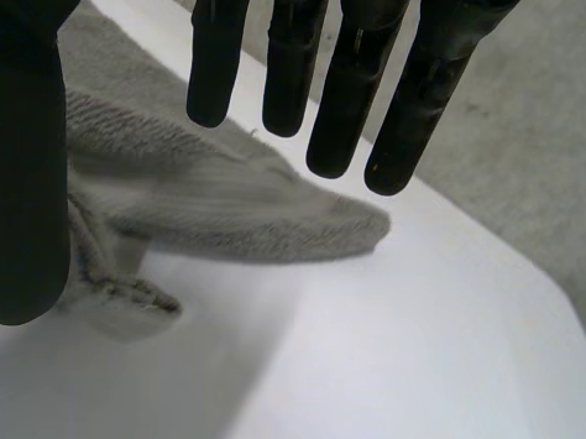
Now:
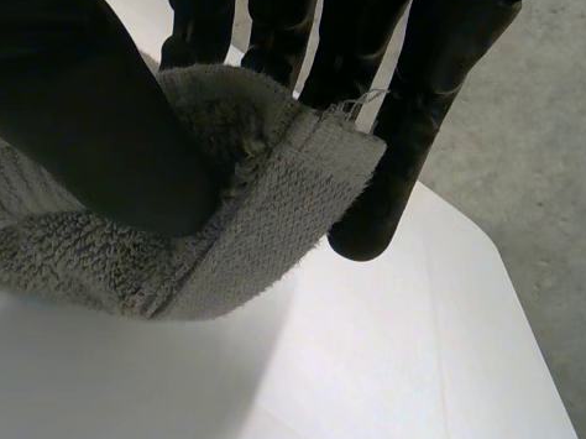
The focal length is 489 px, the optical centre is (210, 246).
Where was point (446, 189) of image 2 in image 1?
[514, 237]
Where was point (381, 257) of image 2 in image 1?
[465, 327]
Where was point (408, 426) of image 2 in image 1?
out of view
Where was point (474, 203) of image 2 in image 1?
[543, 252]
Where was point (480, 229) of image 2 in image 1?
[549, 278]
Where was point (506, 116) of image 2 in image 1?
[580, 167]
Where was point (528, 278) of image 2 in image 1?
out of view
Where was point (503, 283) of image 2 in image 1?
[581, 342]
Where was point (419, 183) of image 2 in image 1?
[486, 231]
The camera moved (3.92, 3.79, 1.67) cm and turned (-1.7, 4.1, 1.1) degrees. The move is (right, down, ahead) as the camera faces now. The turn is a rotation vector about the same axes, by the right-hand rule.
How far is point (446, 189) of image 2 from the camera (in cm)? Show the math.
In image 1: (514, 237)
Lens distortion: small
With the camera's turn undone = (514, 237) rotated by (1.7, -4.1, -1.1) degrees = (467, 218)
Parallax in y = 218 - 189 = 29 px
Pixels from centre = 218 - 246 = -28 px
Depth = (focal length · move down - pixels from centre · move ahead) / parallax = (489 · 3.79 - (-28) · 1.67) / 29 = (1853.31 - (-46.76)) / 29 = 1900.07 / 29 = 65.5 cm
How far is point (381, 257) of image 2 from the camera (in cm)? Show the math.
In image 1: (465, 327)
Lens distortion: small
With the camera's turn undone = (465, 327) rotated by (1.7, -4.1, -1.1) degrees = (422, 305)
Parallax in y = 305 - 257 = 48 px
Pixels from centre = 305 - 246 = 59 px
Depth = (focal length · move down - pixels from centre · move ahead) / parallax = (489 · 3.79 - 59 · 1.67) / 48 = (1853.31 - 98.53) / 48 = 1754.78 / 48 = 36.6 cm
